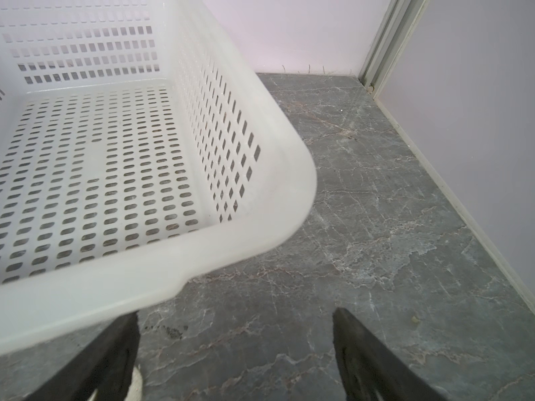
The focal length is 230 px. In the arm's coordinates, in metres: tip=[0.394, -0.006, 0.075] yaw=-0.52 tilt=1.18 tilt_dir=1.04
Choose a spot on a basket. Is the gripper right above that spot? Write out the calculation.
Basket: pixel (112, 166)
Where the gripper would land: (230, 347)
Error right in the image: about -0.118 m
Error up in the image: about 0.141 m
Image right, in the arm's axes = (cos(yaw), sin(yaw)) = (cos(-0.52), sin(-0.52)) = (0.868, -0.497)
Image up, in the arm's axes = (-sin(yaw), cos(yaw)) = (0.497, 0.868)
Move = error right * image right + error up * image up = -0.118 * (0.868, -0.497) + 0.141 * (0.497, 0.868) = (-0.032, 0.181) m
Target = tip + move = (0.394, -0.006) + (-0.032, 0.181) = (0.362, 0.175) m
Length of the move = sqrt((-0.032)^2 + 0.181^2) = 0.184 m
Lined up (within 0.02 m)? 0.184 >= 0.02, so no
